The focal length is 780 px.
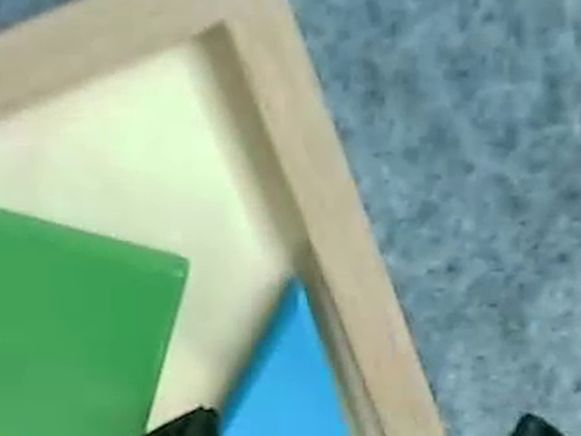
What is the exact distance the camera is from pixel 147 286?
11.6 centimetres

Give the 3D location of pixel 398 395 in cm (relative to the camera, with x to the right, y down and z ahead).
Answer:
(1.8, 2.9, 12.8)

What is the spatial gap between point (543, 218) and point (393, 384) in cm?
3.7

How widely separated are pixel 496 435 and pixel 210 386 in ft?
0.173

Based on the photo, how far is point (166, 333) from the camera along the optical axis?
4.65 inches

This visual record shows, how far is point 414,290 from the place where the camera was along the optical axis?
0.132 metres

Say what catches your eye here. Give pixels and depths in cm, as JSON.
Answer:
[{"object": "square wooden tray", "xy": [325, 206], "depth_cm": 12.0}, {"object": "green square", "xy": [51, 327], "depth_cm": 11.6}, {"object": "light blue triangle", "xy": [295, 415], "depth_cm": 12.7}]

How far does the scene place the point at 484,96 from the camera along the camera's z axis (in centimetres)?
12.7

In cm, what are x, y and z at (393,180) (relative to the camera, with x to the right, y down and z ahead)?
(1.7, -0.6, 12.8)

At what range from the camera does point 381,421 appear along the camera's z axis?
12.9 cm

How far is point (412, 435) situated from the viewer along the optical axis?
0.130 m

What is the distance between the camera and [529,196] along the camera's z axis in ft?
0.430

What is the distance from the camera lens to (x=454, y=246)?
0.431 feet

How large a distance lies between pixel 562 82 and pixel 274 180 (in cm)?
4.8
